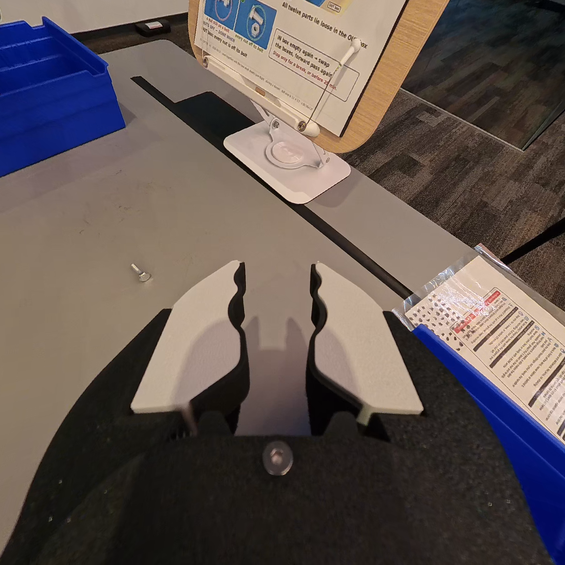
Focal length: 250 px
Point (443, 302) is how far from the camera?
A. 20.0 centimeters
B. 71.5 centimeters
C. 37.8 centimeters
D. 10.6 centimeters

C

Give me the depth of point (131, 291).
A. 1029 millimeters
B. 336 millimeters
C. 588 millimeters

B

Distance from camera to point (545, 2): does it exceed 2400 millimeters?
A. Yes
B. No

A

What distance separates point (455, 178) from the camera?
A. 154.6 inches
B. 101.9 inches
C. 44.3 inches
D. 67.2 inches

D

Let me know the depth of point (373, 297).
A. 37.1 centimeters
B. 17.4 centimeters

A

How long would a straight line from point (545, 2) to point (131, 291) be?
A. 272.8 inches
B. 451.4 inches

A

